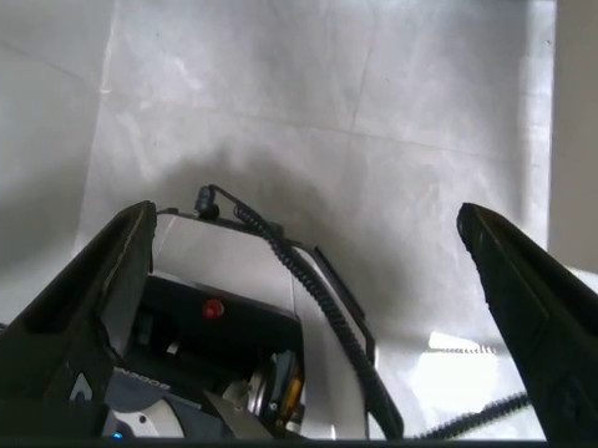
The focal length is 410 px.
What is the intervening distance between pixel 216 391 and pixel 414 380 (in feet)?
1.405

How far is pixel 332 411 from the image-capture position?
53.7cm

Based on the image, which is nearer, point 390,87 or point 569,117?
point 569,117

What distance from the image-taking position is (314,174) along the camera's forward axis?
2.597 ft

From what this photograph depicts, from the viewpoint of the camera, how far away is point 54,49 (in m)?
0.734

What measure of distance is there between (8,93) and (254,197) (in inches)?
18.34

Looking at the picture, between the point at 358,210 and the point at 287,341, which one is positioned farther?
the point at 358,210

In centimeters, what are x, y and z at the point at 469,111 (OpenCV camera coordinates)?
(30.0, -19.9, 73.3)

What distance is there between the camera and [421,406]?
2.535 ft

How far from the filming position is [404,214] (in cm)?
76.0

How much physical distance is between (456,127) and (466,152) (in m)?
0.048

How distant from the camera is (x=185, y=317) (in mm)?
578

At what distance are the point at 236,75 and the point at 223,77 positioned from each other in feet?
0.088

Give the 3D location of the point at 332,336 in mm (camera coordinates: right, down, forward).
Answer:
(42, 146, 531)

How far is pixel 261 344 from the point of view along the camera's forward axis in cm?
55.4

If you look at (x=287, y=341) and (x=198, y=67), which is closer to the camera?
(x=287, y=341)

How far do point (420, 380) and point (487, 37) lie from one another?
2.052 ft

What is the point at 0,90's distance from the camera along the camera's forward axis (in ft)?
2.164

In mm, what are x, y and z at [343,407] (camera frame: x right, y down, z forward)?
(58, 241, 538)

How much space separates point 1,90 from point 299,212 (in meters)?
0.559

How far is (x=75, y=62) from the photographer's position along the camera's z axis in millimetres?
785
